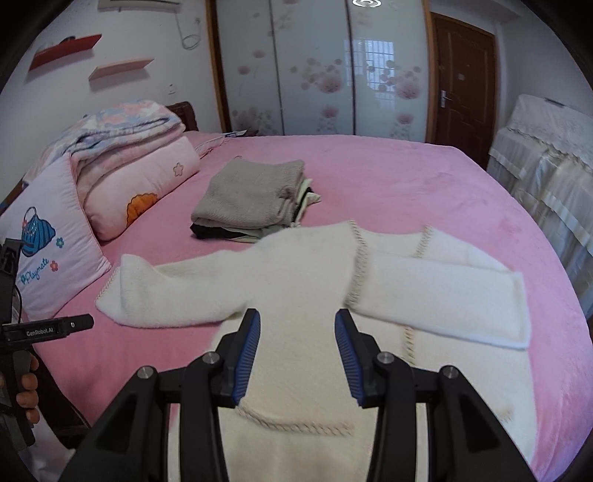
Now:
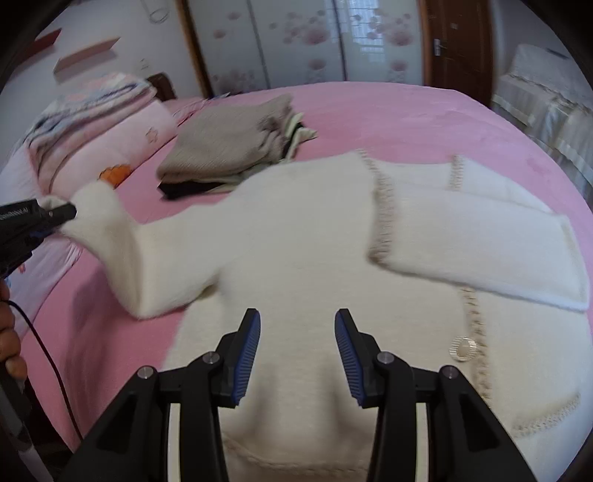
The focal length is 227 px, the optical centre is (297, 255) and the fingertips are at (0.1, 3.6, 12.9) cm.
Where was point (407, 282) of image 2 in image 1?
[366, 321]
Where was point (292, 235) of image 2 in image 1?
[296, 285]
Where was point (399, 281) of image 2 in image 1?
[362, 320]
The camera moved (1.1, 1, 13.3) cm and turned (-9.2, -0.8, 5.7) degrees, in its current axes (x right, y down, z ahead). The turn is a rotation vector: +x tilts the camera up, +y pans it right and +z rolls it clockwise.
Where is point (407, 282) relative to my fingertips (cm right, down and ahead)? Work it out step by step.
Match in image 1: (366, 321)
Lens distortion: too large to triangulate
Estimated depth ≈ 19.3 cm
Right of the camera ≈ 10.3 cm
Down from the camera ≈ 2.5 cm
From the fingertips = (right, down, depth) − fingertips = (10.3, 2.5, 19.3) − (0.1, 3.6, 12.9) = (10.2, -1.1, 6.4) cm
Would the fingertips close on that exact spot? no
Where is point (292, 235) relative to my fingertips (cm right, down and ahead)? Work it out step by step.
Match in image 1: (296, 285)
Lens distortion: too large to triangulate
Estimated depth ≈ 25.3 cm
Right of the camera = (x − centre x) × depth ÷ focal length = (292 − 297) × 25.3 ÷ 227 = -0.6 cm
Down from the camera = (y − centre y) × depth ÷ focal length = (235 − 255) × 25.3 ÷ 227 = -2.2 cm
From the fingertips = (right, down, depth) − fingertips = (-0.6, -2.2, 25.3) − (0.1, 3.6, 12.9) = (-0.7, -5.8, 12.4) cm
Would the fingertips close on that exact spot? no
